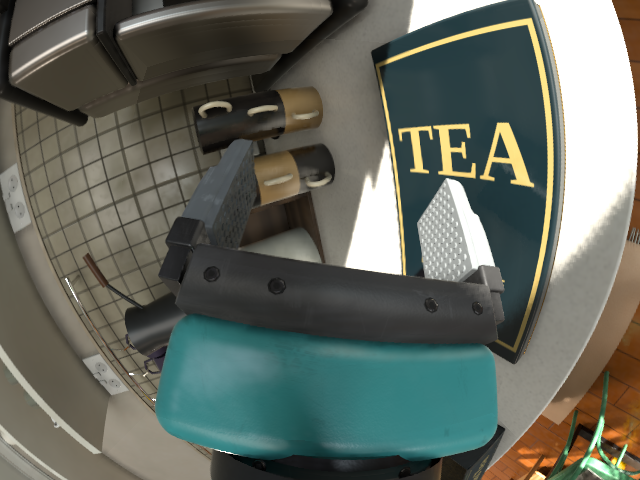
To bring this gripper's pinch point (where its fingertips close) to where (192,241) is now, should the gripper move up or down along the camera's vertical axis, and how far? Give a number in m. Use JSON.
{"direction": "down", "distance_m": 0.029}

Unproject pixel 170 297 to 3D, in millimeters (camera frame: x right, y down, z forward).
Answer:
(-264, 102, 391)

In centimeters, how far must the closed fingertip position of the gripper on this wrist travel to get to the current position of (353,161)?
16.0

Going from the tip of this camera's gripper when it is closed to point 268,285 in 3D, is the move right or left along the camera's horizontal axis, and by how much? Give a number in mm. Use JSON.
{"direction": "left", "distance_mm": 27}

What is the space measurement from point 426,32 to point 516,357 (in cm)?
23.0

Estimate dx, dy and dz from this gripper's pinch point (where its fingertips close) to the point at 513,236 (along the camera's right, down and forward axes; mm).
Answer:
(100, 26, -7)

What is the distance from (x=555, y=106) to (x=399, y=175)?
0.132m

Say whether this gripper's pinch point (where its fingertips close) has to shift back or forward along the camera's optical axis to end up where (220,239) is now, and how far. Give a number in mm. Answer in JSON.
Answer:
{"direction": "back", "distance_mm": 38}

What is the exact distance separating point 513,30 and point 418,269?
0.193 m

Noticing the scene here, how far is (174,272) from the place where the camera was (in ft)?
0.225

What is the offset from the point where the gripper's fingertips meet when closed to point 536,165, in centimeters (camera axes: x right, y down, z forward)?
(9.8, -1.0, -3.4)

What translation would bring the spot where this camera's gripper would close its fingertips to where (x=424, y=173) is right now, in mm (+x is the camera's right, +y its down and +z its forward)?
(62, -20, 42)

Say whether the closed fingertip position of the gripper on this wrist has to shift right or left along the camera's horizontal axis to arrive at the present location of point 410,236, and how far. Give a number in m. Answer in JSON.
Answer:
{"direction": "right", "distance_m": 0.063}

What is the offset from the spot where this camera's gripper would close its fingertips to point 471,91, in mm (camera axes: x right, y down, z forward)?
(73, -56, -17)

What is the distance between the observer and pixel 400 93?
15.8 cm

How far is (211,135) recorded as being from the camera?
0.787ft

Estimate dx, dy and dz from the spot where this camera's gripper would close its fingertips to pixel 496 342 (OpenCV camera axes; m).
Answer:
(0.119, 0.105, 0.021)

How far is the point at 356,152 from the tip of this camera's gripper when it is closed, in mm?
153

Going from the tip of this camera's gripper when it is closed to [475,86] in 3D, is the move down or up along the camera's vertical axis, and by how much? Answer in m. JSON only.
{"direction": "up", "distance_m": 0.058}

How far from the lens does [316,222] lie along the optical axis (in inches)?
16.70
